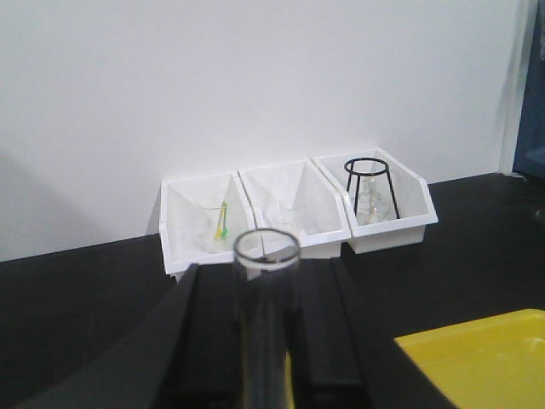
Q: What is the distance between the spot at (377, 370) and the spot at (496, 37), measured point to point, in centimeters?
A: 98.5
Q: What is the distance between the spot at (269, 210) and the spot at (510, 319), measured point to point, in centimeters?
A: 48.0
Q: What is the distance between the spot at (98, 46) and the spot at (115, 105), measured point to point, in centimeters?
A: 10.3
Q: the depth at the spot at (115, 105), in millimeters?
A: 769
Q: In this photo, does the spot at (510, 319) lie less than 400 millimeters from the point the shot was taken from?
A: Nope.
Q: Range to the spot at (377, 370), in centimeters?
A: 7.2
